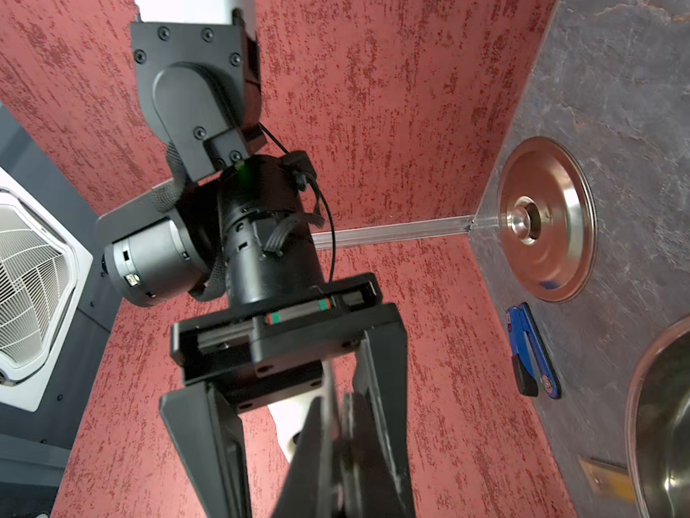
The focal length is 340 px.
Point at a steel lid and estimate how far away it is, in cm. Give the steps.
Position in the image: (546, 215)
Endpoints: (547, 138), (547, 300)
Size in the image = 300 − 138 = 162 px
True size ≈ 25.7 cm
Distance from the camera = focal length × true size ÷ size in the image = 340 × 25.7 ÷ 162 = 53.9 cm
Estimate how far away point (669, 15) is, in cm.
35.1
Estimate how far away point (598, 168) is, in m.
0.460
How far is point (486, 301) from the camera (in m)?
0.849
